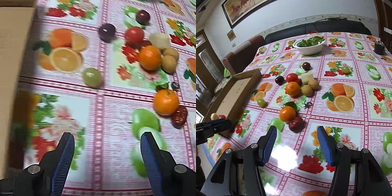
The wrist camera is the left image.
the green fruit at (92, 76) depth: 20.3 cm
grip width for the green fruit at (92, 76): 2.5 cm
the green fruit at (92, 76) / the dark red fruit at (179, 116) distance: 12.2 cm
